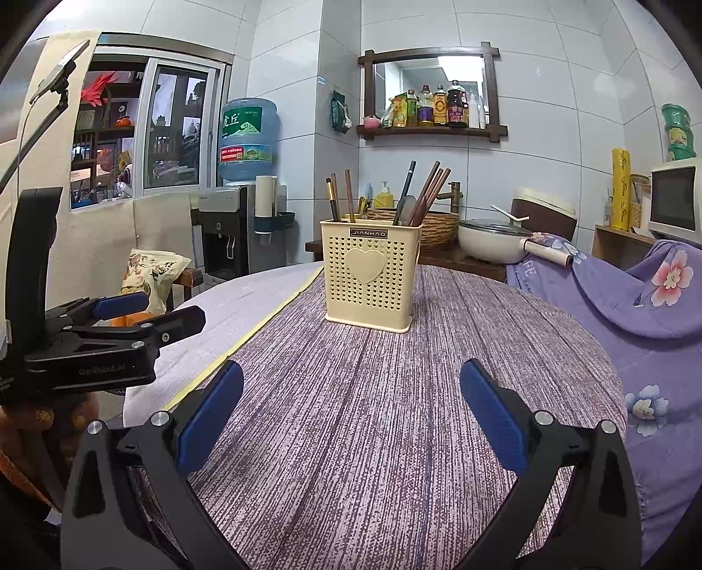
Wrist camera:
Prompt: I'm wondering how far the surface at x=183, y=311 is from the surface at x=560, y=236. I need it in centimeters. No need to be exact. Format: JSON
Response: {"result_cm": 107}

Prompt: I'm wondering how far the surface at x=482, y=381 is from the surface at x=554, y=152. I need it in centimeters. No need to be exact. Format: JSON
Response: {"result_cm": 137}

Prompt: I'm wondering how far the surface at x=558, y=150 is from the surface at x=206, y=410. I need it in centimeters. No need to be exact. Format: JSON
Response: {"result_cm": 146}

Prompt: Which of the surface at x=560, y=236 and the surface at x=183, y=311 is the camera farther from? Format: JSON
Response: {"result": "surface at x=560, y=236"}

Prompt: What's the z-distance of the surface at x=554, y=152 from the camera in centimeters? No need to be exact. Format: JSON
Response: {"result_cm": 88}

